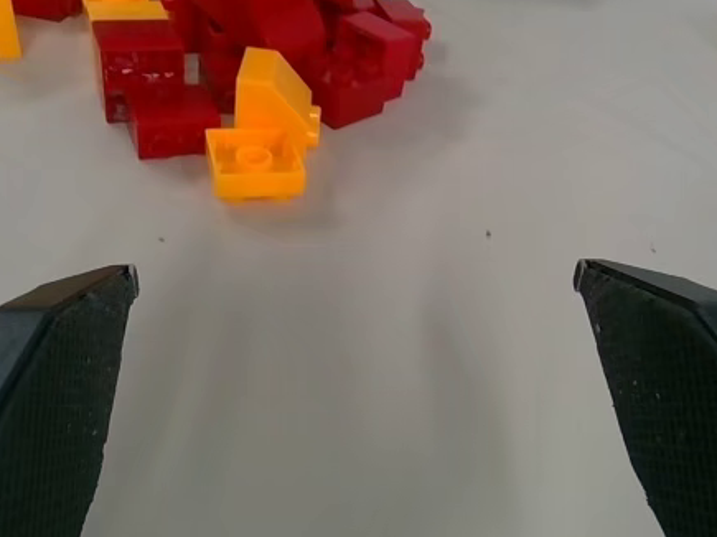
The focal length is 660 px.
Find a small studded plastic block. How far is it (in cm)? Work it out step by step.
Position in the image: (257, 165)
Endpoints: (210, 164), (302, 164)
Size in the image = 302 - 210 = 92 px
Real size ≈ 3.2 cm
Distance from the camera = focal length · real size / size in the image = 660 · 3.2 / 92 = 23.0 cm
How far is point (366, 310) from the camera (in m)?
0.195
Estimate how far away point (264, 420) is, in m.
0.160
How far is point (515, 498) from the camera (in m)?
0.152
